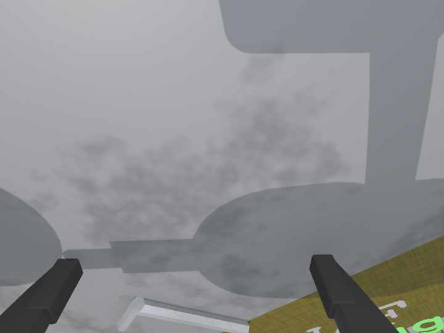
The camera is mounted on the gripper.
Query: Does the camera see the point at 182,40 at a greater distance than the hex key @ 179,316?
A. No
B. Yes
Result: A
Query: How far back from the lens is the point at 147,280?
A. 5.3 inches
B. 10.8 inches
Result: A
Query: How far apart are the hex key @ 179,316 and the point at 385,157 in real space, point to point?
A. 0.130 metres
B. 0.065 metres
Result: A
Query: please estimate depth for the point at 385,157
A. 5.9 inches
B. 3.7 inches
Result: B
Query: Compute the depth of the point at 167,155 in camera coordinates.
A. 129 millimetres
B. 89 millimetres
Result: B
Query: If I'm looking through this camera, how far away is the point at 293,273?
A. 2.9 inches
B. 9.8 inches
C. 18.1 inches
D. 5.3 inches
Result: D
